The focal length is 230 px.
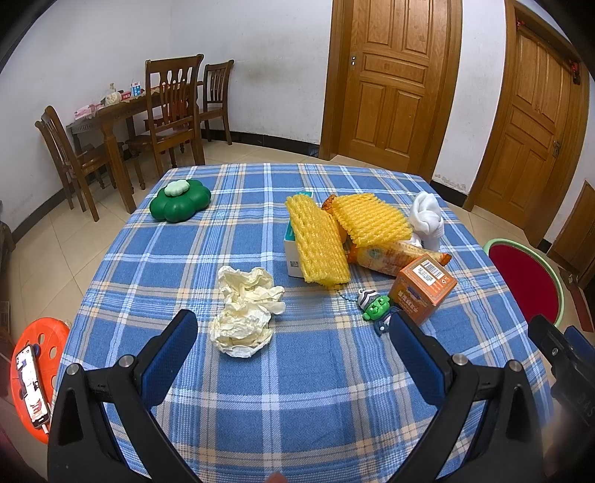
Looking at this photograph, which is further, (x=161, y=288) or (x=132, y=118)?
(x=132, y=118)

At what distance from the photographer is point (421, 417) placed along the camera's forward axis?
12.2 centimetres

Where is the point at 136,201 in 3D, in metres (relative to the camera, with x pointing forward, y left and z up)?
(1.337, 1.134, 0.318)

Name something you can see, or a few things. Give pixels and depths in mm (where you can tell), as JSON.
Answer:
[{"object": "crumpled cream paper wad", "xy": [245, 311], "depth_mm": 165}, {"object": "blue plaid tablecloth", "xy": [298, 389], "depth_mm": 148}, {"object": "white-teal box", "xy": [292, 256]}, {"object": "orange stool", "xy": [54, 337]}, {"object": "green flower-shaped case", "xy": [180, 200], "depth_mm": 283}, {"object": "white cloth", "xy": [428, 219], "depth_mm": 217}]

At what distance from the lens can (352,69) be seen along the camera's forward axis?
1.446 m

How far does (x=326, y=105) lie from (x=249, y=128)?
835 mm

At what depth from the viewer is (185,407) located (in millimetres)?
127

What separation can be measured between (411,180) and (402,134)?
1.568m

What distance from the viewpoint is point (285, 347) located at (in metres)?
0.174

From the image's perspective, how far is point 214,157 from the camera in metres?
1.886

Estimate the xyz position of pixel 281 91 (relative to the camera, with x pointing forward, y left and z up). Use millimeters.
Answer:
(1663, 116, 1344)

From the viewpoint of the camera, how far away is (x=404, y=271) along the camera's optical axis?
0.585 ft

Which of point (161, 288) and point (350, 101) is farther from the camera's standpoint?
point (350, 101)

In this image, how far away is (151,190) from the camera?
354mm

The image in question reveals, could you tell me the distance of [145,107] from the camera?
37.76 inches

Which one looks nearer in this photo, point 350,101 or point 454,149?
point 454,149

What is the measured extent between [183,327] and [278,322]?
0.113 metres
